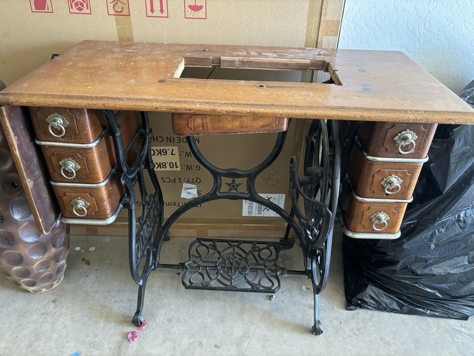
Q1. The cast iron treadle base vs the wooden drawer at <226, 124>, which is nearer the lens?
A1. the wooden drawer

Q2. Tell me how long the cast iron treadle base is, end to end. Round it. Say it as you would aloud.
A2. twenty-nine centimetres

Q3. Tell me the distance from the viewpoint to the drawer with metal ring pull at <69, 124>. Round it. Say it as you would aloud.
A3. eighty-nine centimetres

